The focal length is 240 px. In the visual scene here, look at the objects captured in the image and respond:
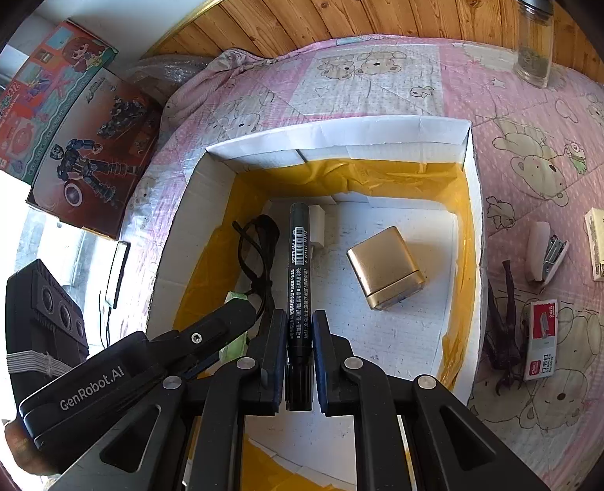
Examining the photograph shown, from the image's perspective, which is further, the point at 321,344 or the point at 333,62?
the point at 333,62

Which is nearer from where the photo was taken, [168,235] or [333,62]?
[168,235]

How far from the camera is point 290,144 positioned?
6.88 inches

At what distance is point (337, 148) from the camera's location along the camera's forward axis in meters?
0.168

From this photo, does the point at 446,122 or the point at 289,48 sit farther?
the point at 289,48

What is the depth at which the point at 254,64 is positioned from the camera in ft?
1.528

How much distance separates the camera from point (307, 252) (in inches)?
5.73

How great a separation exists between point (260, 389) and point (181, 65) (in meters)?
0.708

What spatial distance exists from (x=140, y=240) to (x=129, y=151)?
312 millimetres

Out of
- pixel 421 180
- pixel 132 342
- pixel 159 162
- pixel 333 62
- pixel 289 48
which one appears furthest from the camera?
pixel 159 162

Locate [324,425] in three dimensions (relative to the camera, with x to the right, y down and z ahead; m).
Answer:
(0.023, 0.179, 0.191)

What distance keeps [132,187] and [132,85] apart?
33.6 centimetres

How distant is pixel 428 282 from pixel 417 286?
45mm

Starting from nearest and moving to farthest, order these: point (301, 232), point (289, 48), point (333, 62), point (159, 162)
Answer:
point (301, 232), point (333, 62), point (289, 48), point (159, 162)

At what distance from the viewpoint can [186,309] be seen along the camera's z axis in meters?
0.205

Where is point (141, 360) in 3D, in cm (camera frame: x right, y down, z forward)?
(-5.5, 3.9, 6.2)

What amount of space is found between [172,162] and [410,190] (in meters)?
0.521

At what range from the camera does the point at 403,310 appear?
0.199 metres

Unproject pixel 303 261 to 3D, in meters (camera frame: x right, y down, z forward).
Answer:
(0.001, 0.009, 0.141)

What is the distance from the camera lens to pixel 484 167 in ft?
0.641

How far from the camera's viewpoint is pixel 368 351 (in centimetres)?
20.1

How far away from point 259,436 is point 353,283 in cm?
21.1

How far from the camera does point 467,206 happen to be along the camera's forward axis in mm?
132
